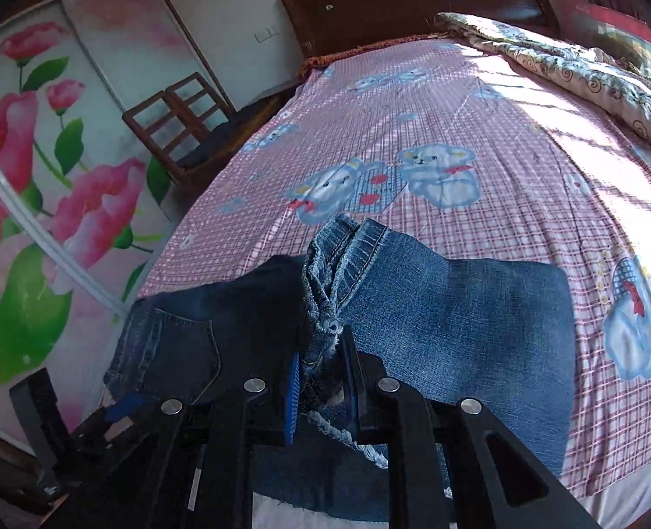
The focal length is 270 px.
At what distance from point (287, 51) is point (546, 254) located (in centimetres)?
195.3

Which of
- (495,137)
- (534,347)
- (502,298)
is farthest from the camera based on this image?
(495,137)

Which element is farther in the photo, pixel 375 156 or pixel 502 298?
pixel 375 156

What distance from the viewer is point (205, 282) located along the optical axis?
1.183 ft

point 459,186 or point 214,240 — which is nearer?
point 459,186

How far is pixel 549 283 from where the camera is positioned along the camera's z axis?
17.7cm

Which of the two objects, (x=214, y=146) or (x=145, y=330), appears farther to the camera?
(x=214, y=146)

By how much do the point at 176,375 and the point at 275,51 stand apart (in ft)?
6.540

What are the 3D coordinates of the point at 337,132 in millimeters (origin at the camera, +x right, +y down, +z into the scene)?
(26, -288, 542)

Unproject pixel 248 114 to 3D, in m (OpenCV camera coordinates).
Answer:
(-0.391, -0.766, 1.192)

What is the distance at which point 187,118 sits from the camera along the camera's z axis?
1122 millimetres

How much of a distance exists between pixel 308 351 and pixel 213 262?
0.330m

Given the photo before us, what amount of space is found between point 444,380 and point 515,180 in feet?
0.877

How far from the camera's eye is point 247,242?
0.386m

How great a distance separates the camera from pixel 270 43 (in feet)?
4.501

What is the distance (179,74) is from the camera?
130.4cm

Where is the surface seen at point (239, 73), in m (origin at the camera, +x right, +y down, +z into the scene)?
(-0.631, -1.428, 1.579)

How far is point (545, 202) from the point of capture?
23.4 cm

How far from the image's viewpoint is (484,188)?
28.3 cm

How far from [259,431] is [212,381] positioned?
216mm

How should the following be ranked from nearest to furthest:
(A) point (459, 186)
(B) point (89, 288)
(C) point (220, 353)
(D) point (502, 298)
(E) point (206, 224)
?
(D) point (502, 298) < (C) point (220, 353) < (A) point (459, 186) < (E) point (206, 224) < (B) point (89, 288)

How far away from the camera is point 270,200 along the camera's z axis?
43.9 cm

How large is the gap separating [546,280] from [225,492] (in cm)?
26.1
